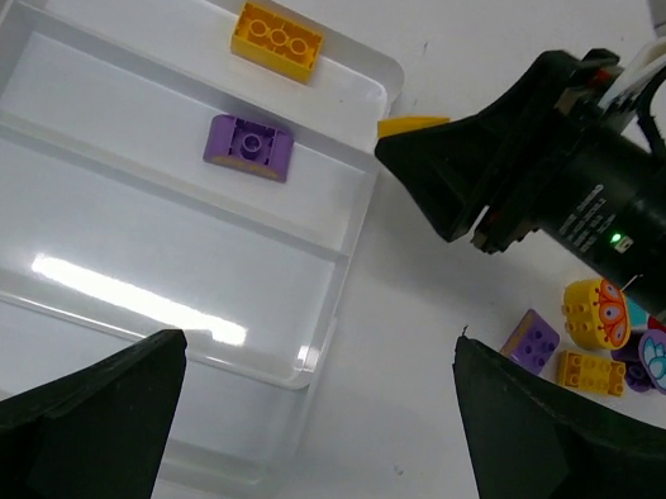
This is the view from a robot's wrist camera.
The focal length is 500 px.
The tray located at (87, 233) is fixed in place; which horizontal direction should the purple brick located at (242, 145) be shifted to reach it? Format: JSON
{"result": "left"}
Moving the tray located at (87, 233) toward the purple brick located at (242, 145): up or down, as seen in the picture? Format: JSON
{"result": "up"}
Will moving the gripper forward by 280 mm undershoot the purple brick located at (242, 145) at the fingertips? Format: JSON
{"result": false}
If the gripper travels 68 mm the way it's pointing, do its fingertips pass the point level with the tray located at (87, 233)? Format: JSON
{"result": false}
